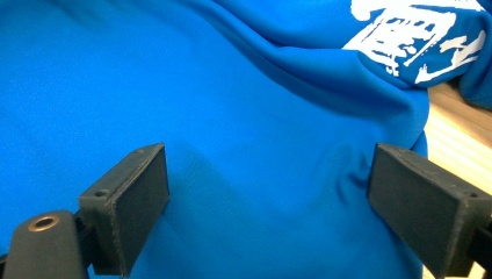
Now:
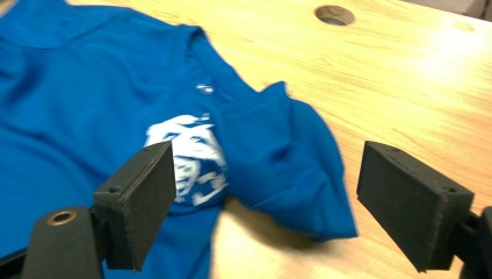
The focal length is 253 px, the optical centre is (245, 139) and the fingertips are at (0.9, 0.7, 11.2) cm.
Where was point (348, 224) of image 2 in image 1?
out of view
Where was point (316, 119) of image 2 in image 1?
out of view
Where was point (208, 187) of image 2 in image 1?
[445, 60]
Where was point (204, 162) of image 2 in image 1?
[463, 18]
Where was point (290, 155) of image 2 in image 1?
out of view
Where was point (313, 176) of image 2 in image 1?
out of view
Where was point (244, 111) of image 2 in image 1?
out of view
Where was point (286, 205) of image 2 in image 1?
out of view
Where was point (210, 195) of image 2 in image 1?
[436, 74]
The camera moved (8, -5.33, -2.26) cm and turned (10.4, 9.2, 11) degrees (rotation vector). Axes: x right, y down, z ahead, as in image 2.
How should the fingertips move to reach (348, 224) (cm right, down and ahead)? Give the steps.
Match in image 1: out of view, so can't triangulate
Depth by eye ≈ 13.1 cm
Right of the camera = (x - centre x) × depth / focal length = (348 - 245) × 13.1 / 253 = 5.3 cm
Down from the camera = (y - centre y) × depth / focal length = (224 - 139) × 13.1 / 253 = 4.4 cm
From the fingertips = (right, down, depth) - fingertips = (5.3, 4.4, 13.1) - (0.9, 0.7, 11.2) = (4.4, 3.7, 1.9) cm
Is that point where the fingertips would close? no
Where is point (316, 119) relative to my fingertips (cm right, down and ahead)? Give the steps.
Match in image 1: out of view, so can't triangulate
Depth by eye ≈ 16.9 cm
Right of the camera = (x - centre x) × depth / focal length = (316 - 245) × 16.9 / 253 = 4.7 cm
Down from the camera = (y - centre y) × depth / focal length = (119 - 139) × 16.9 / 253 = -1.3 cm
From the fingertips = (right, down, depth) - fingertips = (4.7, -1.3, 16.9) - (0.9, 0.7, 11.2) = (3.8, -2.0, 5.7) cm
Is that point where the fingertips would close? no
